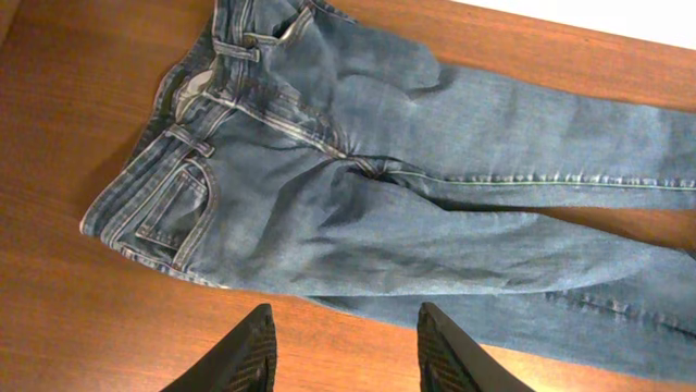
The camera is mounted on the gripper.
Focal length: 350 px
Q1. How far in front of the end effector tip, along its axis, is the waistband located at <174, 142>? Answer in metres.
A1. The waistband located at <174, 142> lies ahead of the gripper tips, along the gripper axis, by 0.313 m.

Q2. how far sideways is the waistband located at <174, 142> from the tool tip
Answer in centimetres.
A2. To line the gripper up with the waistband located at <174, 142>, it needs to move 19.8 cm left.

